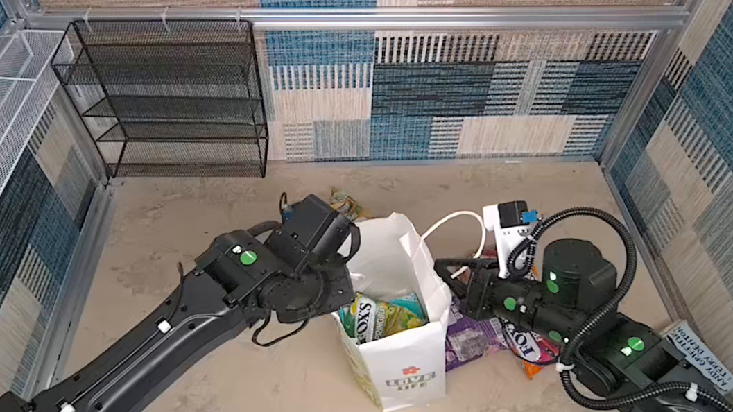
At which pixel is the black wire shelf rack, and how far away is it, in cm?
(172, 97), 113.5 cm
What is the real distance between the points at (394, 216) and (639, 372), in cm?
38.2
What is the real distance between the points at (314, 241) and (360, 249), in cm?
6.1
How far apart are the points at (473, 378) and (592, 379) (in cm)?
39.4
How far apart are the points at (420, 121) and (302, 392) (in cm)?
65.6
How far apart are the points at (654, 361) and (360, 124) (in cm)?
81.3
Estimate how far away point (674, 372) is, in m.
0.512
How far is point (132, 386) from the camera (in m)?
0.430
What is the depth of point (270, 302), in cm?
49.8
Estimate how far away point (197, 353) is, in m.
0.475
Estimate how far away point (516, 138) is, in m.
1.256
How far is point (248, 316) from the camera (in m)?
0.495
